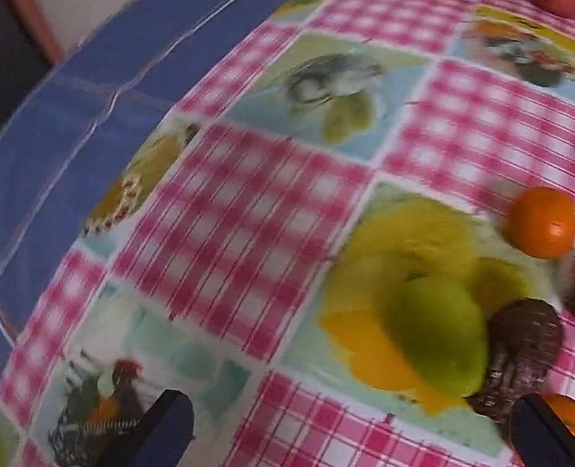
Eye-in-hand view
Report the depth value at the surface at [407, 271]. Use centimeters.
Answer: Roughly 18.1 centimetres.
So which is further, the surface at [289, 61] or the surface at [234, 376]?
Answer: The surface at [289, 61].
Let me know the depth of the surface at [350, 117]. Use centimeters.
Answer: Roughly 23.7 centimetres.
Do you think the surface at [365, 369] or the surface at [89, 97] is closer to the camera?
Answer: The surface at [365, 369].
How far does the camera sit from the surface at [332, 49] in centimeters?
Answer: Roughly 27.8 centimetres.
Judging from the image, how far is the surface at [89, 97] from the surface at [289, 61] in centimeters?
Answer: Roughly 20.7 centimetres.
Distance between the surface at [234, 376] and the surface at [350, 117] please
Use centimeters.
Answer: Roughly 17.0 centimetres.
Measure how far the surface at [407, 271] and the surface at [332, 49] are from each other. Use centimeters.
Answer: Roughly 19.4 centimetres.
